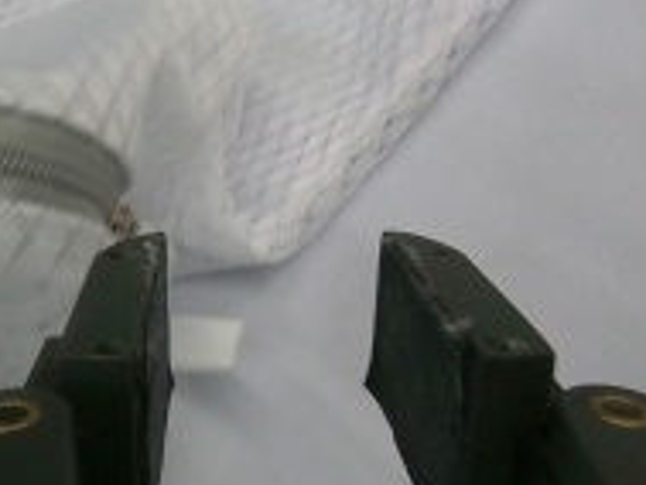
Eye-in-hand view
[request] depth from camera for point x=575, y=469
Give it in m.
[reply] roughly 0.067 meters
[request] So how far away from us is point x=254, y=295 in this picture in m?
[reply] roughly 0.170 meters
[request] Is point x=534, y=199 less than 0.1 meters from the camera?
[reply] nope
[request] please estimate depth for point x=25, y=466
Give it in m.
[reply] roughly 0.059 meters
